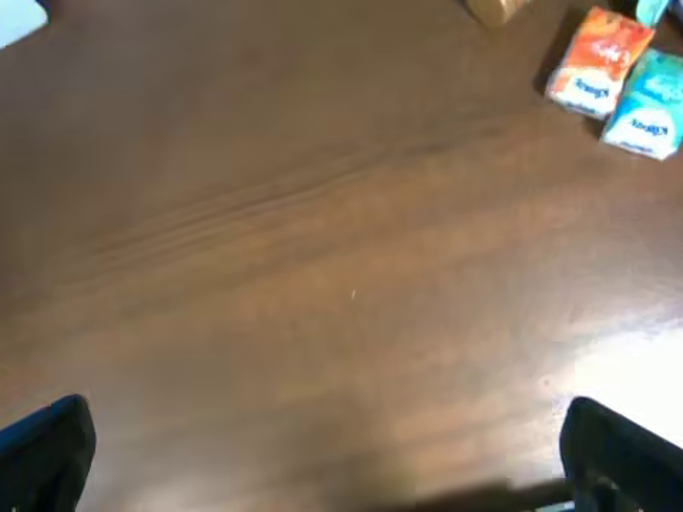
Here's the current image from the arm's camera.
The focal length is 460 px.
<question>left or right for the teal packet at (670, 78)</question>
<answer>right</answer>
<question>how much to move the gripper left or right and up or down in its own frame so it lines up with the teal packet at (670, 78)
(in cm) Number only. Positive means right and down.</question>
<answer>(28.8, -4.6)</answer>
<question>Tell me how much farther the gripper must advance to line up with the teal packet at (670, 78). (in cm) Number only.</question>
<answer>33.6</answer>
